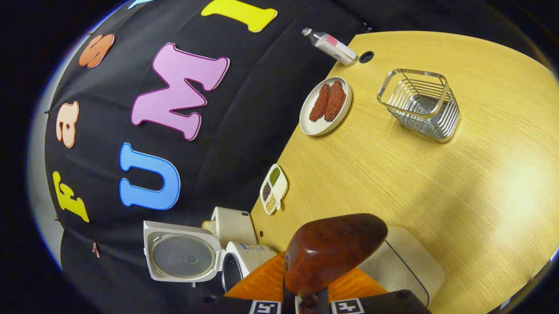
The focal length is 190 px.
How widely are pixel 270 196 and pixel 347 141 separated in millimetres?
350

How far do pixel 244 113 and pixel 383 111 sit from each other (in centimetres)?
49.1

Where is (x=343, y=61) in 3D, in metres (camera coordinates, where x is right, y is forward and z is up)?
(0.179, 0.465, 0.329)

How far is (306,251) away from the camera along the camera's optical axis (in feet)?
0.24

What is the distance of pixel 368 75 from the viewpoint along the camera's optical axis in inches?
15.99

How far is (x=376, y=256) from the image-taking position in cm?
18.2

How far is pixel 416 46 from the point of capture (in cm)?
27.0

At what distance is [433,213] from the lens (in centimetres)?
19.4

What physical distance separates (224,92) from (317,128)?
1.211 feet

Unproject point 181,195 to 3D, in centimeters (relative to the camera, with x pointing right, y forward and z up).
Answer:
(-44.2, 73.4, -18.3)

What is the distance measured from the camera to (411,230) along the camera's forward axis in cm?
21.5

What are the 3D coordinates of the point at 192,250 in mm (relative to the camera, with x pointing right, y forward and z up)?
(-253, 417, -285)

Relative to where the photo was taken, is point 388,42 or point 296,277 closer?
point 296,277

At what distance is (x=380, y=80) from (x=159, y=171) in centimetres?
83.1

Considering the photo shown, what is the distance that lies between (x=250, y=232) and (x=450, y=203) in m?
0.65

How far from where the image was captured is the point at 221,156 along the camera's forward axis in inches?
28.59

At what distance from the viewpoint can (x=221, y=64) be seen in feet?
1.86

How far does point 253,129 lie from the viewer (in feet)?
2.36

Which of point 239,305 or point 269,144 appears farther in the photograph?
point 269,144

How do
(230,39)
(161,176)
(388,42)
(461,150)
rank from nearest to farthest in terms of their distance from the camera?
(461,150) < (388,42) < (230,39) < (161,176)

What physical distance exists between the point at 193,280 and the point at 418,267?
57.9cm

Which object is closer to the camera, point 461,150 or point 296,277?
point 296,277

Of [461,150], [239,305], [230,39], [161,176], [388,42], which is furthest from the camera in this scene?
[161,176]
